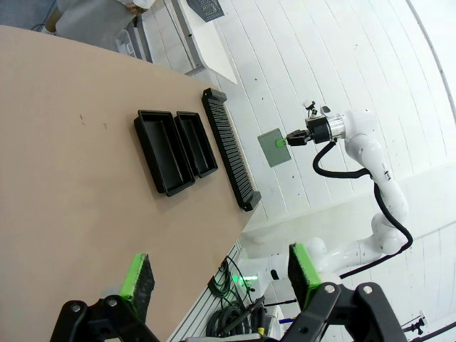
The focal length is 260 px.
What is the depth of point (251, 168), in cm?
215.0
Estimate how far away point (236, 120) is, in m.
2.109
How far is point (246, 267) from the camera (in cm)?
105.2
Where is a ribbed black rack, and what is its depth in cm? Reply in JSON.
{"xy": [247, 197], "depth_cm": 97.1}
